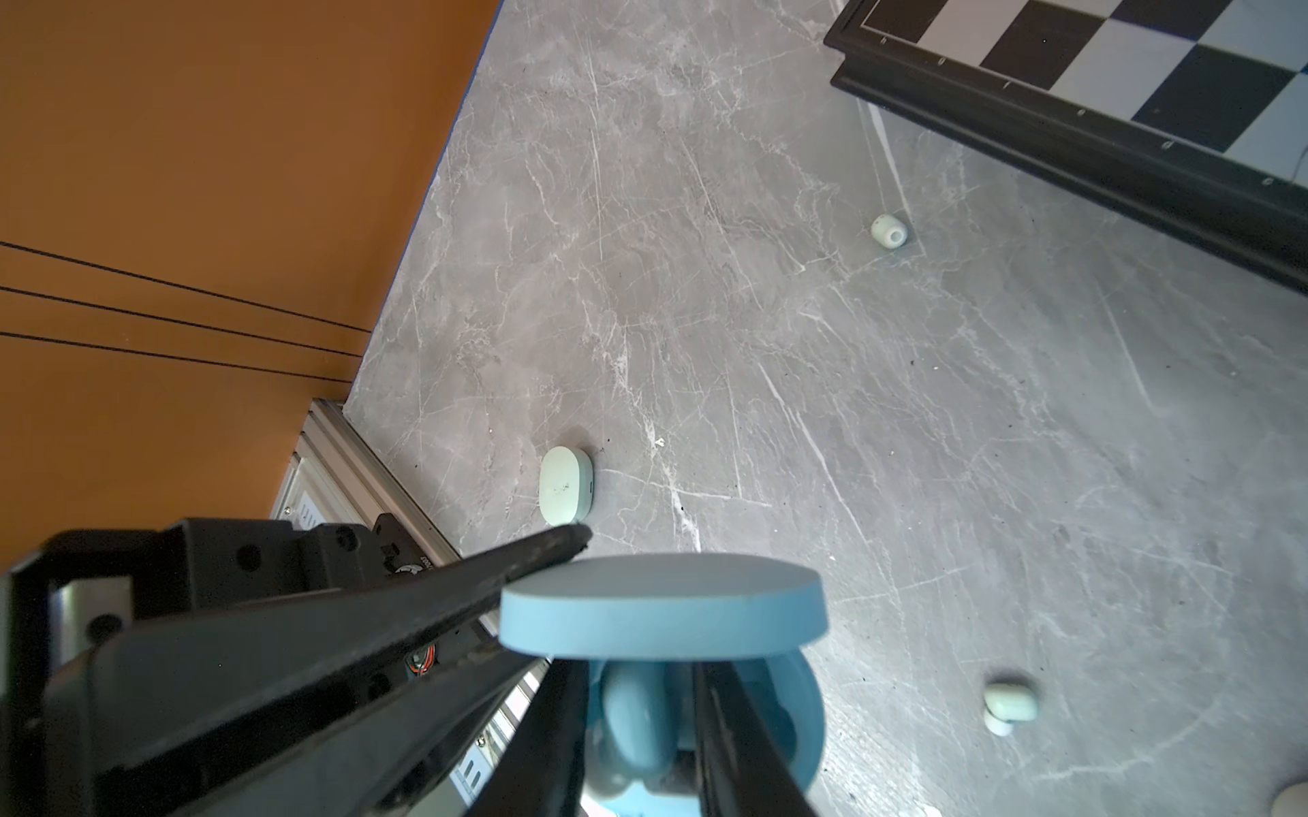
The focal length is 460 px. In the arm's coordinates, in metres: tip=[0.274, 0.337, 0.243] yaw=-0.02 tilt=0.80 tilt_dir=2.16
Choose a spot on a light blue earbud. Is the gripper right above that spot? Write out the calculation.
Light blue earbud: pixel (632, 713)
Where the gripper would land: (634, 656)
Error right in the image: about 0.005 m
Error up in the image: about -0.005 m
Image right, in the arm's axes = (cos(yaw), sin(yaw)) = (cos(-0.02), sin(-0.02)) = (1.000, -0.020)
Image up, in the arm's axes = (-sin(yaw), cos(yaw)) = (0.020, 1.000)
Move = error right * image right + error up * image up = 0.005 * (1.000, -0.020) + (-0.005) * (0.020, 1.000) = (0.005, -0.005) m
Goal = tip + move = (0.274, 0.337) + (0.005, -0.005) = (0.279, 0.332) m
Length of the move = sqrt(0.005^2 + (-0.005)^2) = 0.007 m
Lined up (within 0.02 m)? 0.007 < 0.02, so yes
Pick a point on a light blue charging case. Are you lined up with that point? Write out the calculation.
Light blue charging case: pixel (792, 722)
Where the gripper would land: (634, 656)
Error right in the image: about 0.027 m
Error up in the image: about -0.011 m
Image right, in the arm's axes = (cos(yaw), sin(yaw)) = (cos(-0.02), sin(-0.02)) = (1.000, -0.020)
Image up, in the arm's axes = (-sin(yaw), cos(yaw)) = (0.020, 1.000)
Move = error right * image right + error up * image up = 0.027 * (1.000, -0.020) + (-0.011) * (0.020, 1.000) = (0.027, -0.012) m
Goal = tip + move = (0.274, 0.337) + (0.027, -0.012) = (0.301, 0.325) m
Length of the move = sqrt(0.027^2 + (-0.012)^2) = 0.030 m
Lined up (within 0.02 m)? 0.030 >= 0.02, so no
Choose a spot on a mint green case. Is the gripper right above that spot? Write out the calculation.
Mint green case: pixel (564, 484)
Where the gripper would land: (634, 656)
Error right in the image: about -0.182 m
Error up in the image: about 0.027 m
Image right, in the arm's axes = (cos(yaw), sin(yaw)) = (cos(-0.02), sin(-0.02)) = (1.000, -0.020)
Image up, in the arm's axes = (-sin(yaw), cos(yaw)) = (0.020, 1.000)
Move = error right * image right + error up * image up = -0.182 * (1.000, -0.020) + 0.027 * (0.020, 1.000) = (-0.181, 0.031) m
Goal = tip + move = (0.274, 0.337) + (-0.181, 0.031) = (0.093, 0.368) m
Length of the move = sqrt((-0.181)^2 + 0.031^2) = 0.184 m
Lined up (within 0.02 m)? 0.184 >= 0.02, so no
